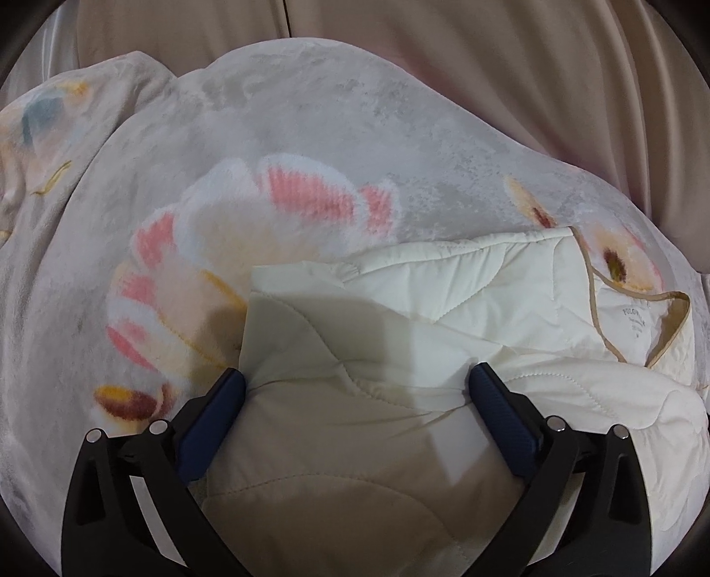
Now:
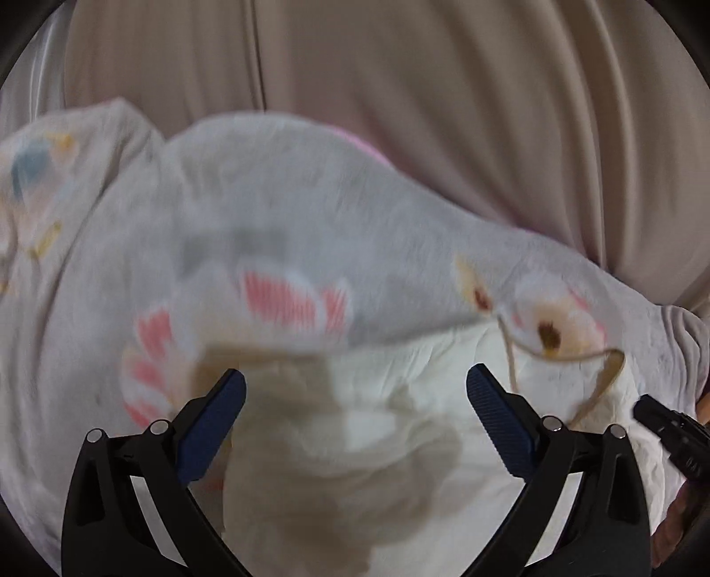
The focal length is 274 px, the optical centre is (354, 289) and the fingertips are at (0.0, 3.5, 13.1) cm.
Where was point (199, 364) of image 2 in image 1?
[201, 269]
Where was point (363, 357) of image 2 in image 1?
[420, 252]
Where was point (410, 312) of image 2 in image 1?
[468, 215]
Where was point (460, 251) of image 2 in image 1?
[511, 172]
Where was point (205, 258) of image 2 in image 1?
[222, 159]
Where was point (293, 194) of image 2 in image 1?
[326, 101]
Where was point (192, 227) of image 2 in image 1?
[210, 134]
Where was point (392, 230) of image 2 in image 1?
[438, 143]
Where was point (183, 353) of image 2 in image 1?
[183, 259]
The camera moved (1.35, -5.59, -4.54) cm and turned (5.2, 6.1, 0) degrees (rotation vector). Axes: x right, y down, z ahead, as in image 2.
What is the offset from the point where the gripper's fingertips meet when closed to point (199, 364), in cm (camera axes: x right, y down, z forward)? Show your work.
In image 1: (201, 269)
Lens distortion: too large to triangulate
Depth: about 17.7 cm
Right of the camera: about -11.6 cm
Down from the camera: about 5.6 cm
From the fingertips = (right, down, depth) - fingertips = (-11.6, 5.6, 17.7) - (0.0, 3.5, 13.1) = (-11.6, 2.1, 4.6) cm
Would the fingertips close on that exact spot? no
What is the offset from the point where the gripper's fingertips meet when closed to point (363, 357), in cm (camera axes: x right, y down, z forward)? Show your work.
In image 1: (420, 252)
Lens distortion: small
Corrected for the turn = (420, 252) rotated by (-5.2, -6.1, 0) degrees = (389, 278)
Parallax in y = 278 - 357 = -79 px
Pixels from centre = 278 - 289 = -11 px
Depth = (focal length * move down - pixels from centre * move ahead) / parallax = (274 * (-5.59) - (-11) * (-4.54)) / (-79) = (-1531.66 - 49.94) / (-79) = -1581.6 / (-79) = 20.0 cm
Right of the camera = (x - centre x) * depth / focal length = (363 - 354) * 20.0 / 274 = 0.7 cm
Down from the camera = (y - centre y) * depth / focal length = (357 - 289) * 20.0 / 274 = 5.0 cm
From the fingertips = (right, down, depth) - fingertips = (0.7, 5.0, 20.0) - (0.0, 3.5, 13.1) = (0.7, 1.5, 6.9) cm
Would the fingertips close on that exact spot? no
